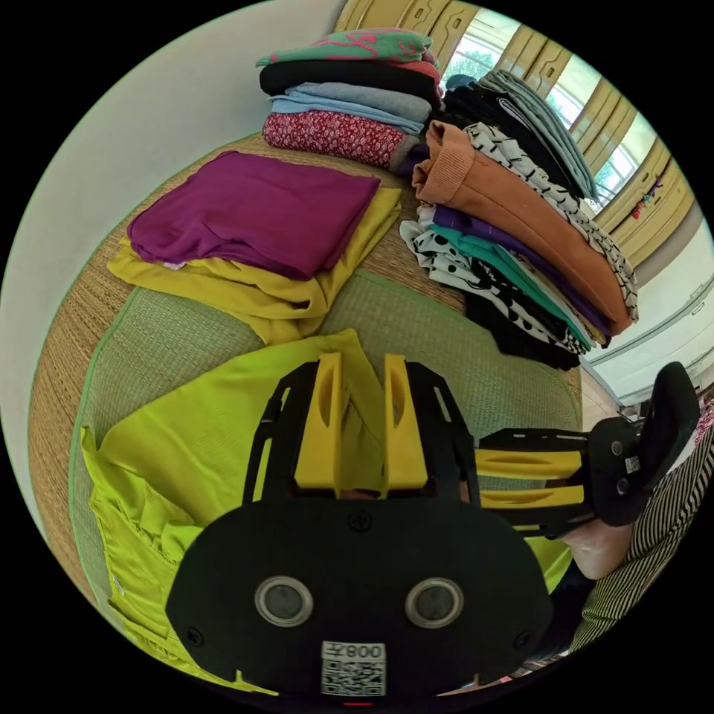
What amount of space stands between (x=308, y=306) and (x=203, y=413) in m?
0.127

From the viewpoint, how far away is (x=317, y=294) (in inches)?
6.56

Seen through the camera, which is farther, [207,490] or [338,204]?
[338,204]

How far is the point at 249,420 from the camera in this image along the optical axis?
0.487 feet

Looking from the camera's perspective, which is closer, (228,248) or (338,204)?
(228,248)

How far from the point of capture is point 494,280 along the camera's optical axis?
0.746 ft

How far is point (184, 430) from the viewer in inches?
5.23

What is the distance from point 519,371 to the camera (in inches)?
9.14

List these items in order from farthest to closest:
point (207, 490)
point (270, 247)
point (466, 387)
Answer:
point (466, 387) → point (270, 247) → point (207, 490)

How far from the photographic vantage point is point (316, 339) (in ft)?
0.580

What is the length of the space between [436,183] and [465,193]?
1.09 inches

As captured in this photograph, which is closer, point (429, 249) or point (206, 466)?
point (206, 466)

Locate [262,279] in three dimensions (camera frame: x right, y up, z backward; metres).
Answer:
(-0.084, 0.073, -0.162)

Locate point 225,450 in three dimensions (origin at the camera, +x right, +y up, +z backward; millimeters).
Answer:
(-106, -68, -138)

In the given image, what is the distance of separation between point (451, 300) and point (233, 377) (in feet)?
0.850

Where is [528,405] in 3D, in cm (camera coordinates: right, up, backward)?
(22.1, -5.4, -21.8)

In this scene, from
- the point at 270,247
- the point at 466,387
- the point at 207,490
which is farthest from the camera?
the point at 466,387

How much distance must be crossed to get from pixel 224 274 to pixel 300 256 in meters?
0.076

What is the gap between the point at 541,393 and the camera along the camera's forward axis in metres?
0.229

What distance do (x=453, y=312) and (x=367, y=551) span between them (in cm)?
25.5

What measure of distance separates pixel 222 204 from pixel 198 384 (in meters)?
0.203

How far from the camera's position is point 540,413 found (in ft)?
0.715

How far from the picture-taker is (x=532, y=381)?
0.232 m
